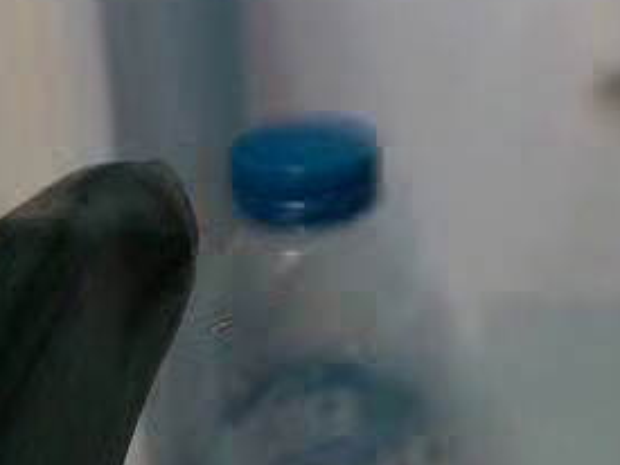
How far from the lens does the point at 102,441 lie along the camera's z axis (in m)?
0.081

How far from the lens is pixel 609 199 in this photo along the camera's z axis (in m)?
0.239

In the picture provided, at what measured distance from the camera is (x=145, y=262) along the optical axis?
3.40 inches

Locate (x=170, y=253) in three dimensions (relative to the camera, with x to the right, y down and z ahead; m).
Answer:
(-0.014, 0.002, 0.092)

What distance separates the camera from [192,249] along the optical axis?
10.2cm

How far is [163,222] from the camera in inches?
3.62

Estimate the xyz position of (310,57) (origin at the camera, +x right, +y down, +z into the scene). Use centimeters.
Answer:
(0.0, -4.4, 22.8)

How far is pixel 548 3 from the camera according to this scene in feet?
0.707

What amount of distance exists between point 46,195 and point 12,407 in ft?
0.088

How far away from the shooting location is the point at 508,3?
0.217m

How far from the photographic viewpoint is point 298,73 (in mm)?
230
